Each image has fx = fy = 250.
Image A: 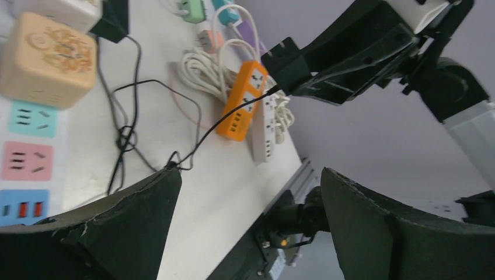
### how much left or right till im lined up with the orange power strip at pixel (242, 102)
left: 1.7 centimeters

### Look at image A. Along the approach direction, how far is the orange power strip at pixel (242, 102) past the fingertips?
28.5 centimeters

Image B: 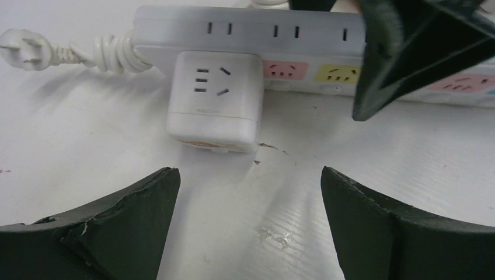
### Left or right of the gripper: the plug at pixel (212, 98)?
left

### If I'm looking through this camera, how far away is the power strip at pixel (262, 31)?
15.3 centimeters

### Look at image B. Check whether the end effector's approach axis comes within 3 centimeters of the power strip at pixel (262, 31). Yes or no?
no

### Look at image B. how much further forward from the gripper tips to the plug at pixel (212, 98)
3.9 centimeters

